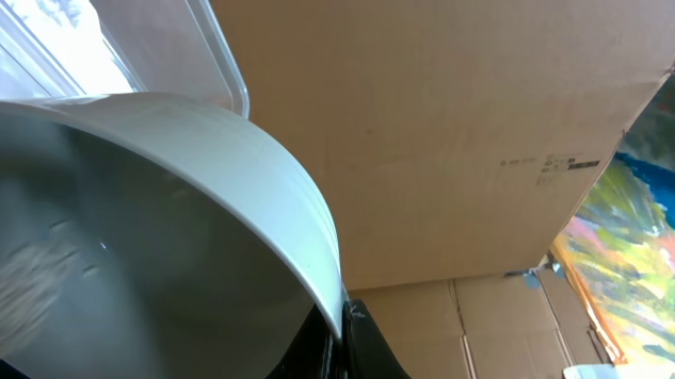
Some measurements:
What's the camera's distance to the point at x=585, y=52, in cm? Roughly is fine.
58 cm
What's the camera's distance to the point at x=407, y=273, in cm? Roughly is fine.
118 cm
What's the camera's distance to the point at x=627, y=227, in cm? Roughly is fine.
144 cm
What's the camera's distance to the point at x=528, y=272, in cm? Roughly is fine.
130 cm
What's the camera's distance to the point at x=252, y=45, in cm? Roughly is fine.
55 cm
What's the camera's distance to the point at x=276, y=295, in cm? Roughly is fine.
14 cm
